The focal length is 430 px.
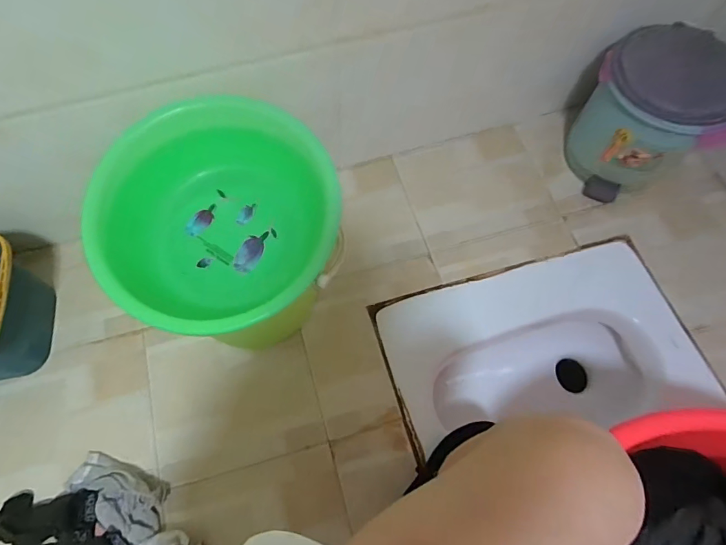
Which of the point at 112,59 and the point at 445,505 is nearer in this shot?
the point at 445,505

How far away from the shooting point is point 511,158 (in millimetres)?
1015

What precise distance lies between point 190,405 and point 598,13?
3.552ft

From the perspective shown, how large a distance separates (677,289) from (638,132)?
0.335 m

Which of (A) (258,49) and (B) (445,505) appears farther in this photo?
(A) (258,49)

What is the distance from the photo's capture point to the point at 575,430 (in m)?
0.331

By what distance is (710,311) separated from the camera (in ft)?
2.912

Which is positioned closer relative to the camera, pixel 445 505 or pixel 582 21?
pixel 445 505

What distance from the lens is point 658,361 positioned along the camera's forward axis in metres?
0.869

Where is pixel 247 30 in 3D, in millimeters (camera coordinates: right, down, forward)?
(-186, -385, 679)

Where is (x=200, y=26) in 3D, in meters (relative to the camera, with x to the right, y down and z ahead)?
(-0.253, -0.379, 0.654)

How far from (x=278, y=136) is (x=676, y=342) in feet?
2.696

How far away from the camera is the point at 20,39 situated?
0.530 meters

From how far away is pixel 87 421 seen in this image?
2.465 ft

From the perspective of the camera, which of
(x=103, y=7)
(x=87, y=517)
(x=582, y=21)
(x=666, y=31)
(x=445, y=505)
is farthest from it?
(x=582, y=21)

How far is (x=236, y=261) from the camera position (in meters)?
0.659

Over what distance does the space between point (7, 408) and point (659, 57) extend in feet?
4.368

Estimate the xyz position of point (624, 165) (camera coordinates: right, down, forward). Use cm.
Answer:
(52.0, -21.3, 90.6)

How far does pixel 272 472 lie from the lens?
2.435ft

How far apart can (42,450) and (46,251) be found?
1.344 ft

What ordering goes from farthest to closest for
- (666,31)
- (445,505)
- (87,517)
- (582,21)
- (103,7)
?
1. (582,21)
2. (666,31)
3. (87,517)
4. (103,7)
5. (445,505)

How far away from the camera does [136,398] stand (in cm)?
76.7

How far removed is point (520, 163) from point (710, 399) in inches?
23.15
